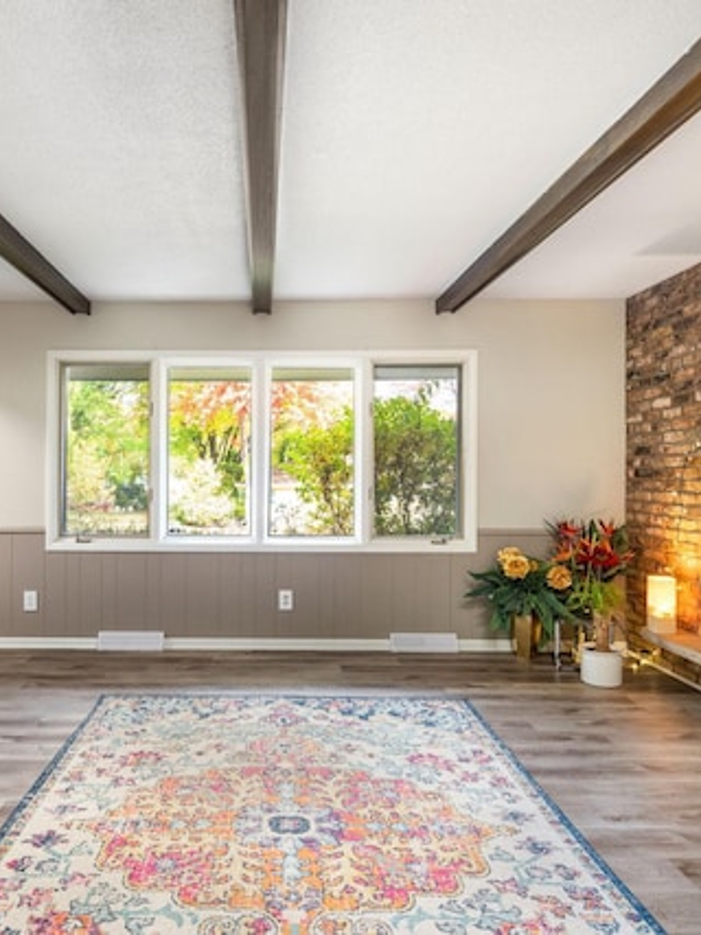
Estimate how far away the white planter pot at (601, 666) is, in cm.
380.7
